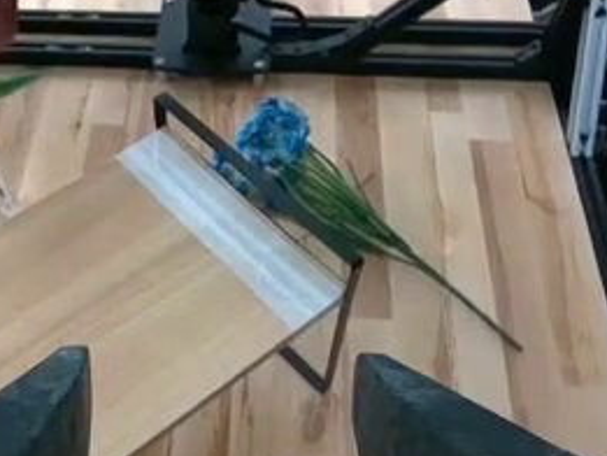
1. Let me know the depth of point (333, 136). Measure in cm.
79.3
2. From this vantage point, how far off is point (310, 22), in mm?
864
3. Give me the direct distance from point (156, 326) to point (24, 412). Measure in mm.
402
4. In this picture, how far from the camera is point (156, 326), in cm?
47.2
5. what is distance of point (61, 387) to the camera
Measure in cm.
8.5
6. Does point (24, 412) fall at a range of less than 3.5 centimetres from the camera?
no
